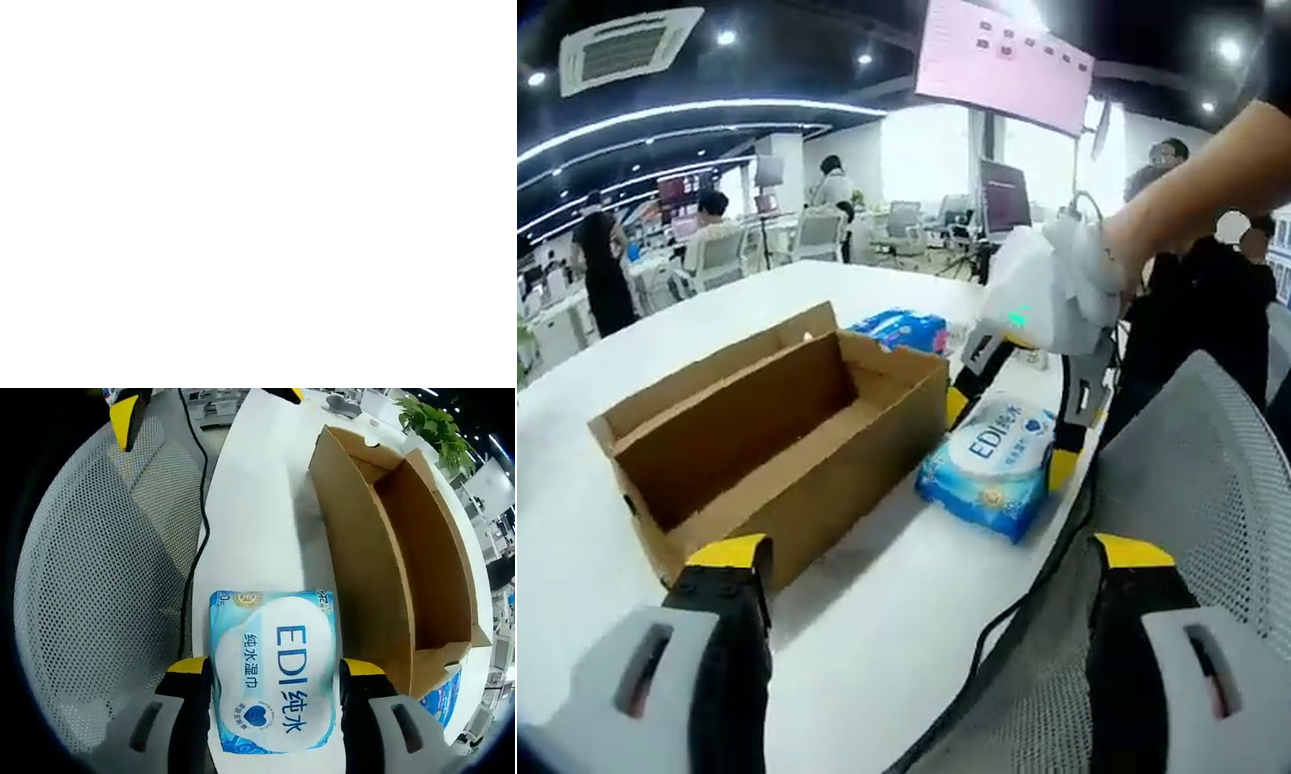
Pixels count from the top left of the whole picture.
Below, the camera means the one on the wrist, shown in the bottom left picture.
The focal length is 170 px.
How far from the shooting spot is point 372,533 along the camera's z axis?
0.346 feet

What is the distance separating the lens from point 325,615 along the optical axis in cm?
10.3

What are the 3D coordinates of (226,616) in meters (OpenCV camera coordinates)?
(-0.027, 0.020, 0.101)

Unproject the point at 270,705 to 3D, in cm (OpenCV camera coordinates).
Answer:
(0.0, 7.3, 8.4)

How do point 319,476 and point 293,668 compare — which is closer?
point 293,668

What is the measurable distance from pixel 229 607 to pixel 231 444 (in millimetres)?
304

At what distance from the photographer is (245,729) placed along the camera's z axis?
0.078 m

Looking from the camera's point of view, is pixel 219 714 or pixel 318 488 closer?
pixel 219 714

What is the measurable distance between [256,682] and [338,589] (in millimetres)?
123

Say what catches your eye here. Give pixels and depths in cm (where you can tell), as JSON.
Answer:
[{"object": "black cable", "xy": [207, 530]}, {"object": "white table", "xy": [265, 509], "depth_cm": 18.9}, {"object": "blue EDI wet-wipe pack", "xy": [273, 670], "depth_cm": 9.1}]

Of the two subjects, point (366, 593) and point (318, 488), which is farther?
point (318, 488)

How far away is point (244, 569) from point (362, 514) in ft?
0.396

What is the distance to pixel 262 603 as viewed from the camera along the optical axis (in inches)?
4.07

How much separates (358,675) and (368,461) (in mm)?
279

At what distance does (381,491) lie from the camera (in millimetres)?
219

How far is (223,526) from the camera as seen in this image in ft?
0.584

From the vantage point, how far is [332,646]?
9.8 centimetres

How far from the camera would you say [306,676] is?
9.1 cm
